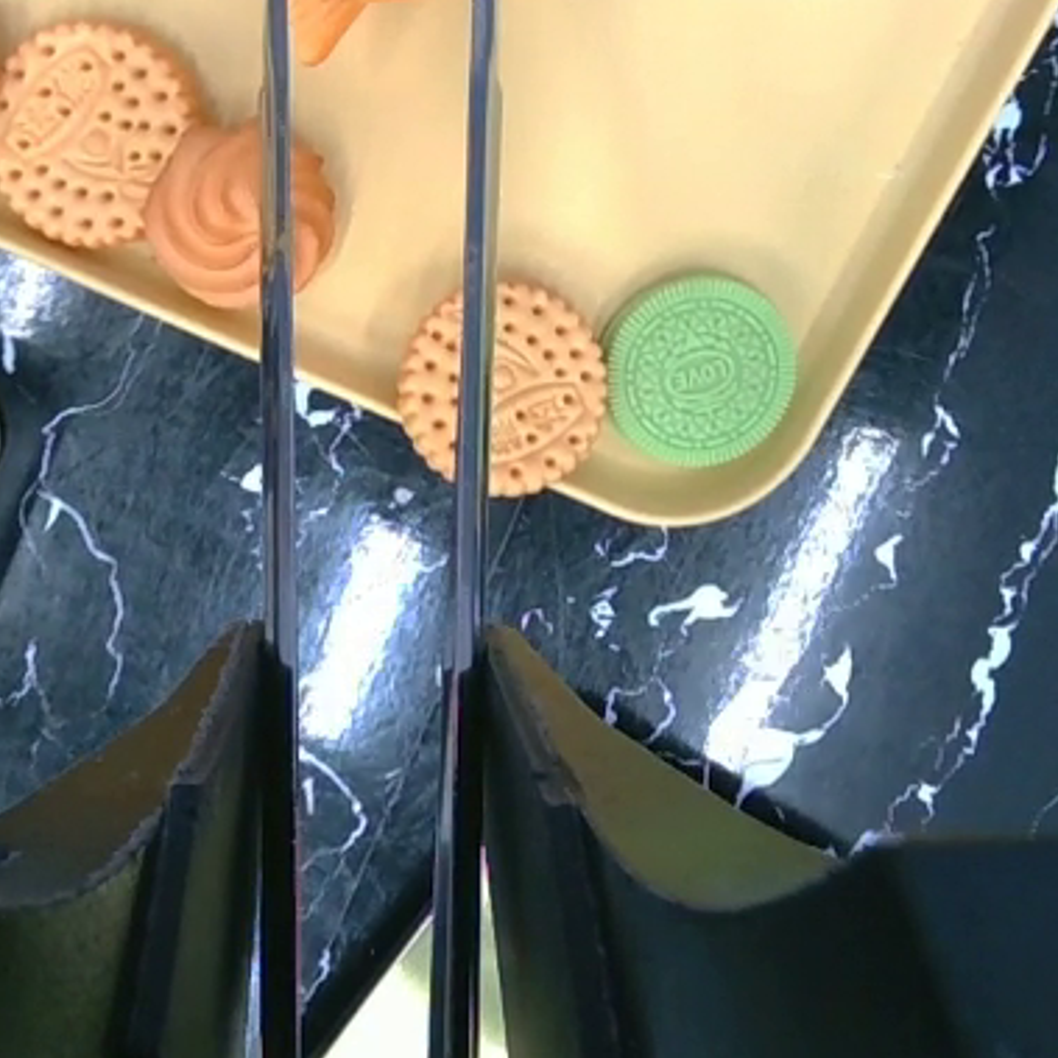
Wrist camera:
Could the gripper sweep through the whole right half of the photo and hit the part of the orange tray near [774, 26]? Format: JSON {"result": "yes"}
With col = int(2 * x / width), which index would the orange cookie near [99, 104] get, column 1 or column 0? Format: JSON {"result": "column 0"}
